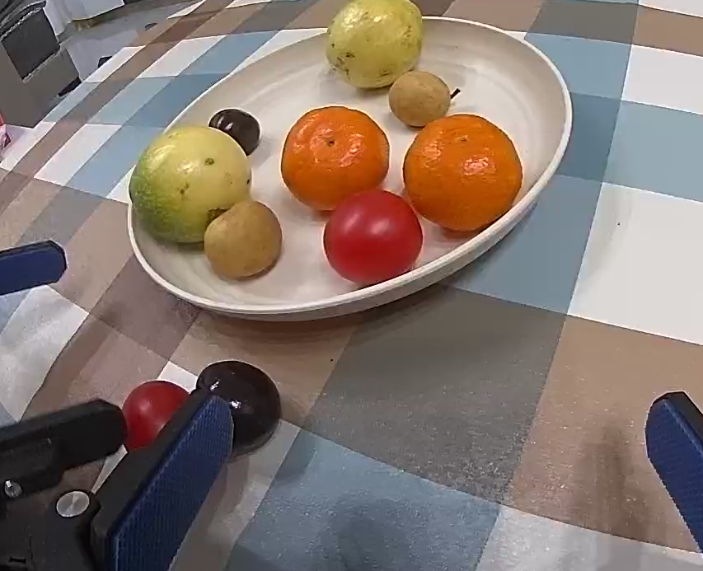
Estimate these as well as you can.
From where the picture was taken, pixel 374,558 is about 13 centimeters away.
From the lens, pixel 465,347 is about 17 centimeters away.
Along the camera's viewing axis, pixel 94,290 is 25 centimeters out.
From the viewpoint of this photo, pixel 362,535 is 14 centimeters away.
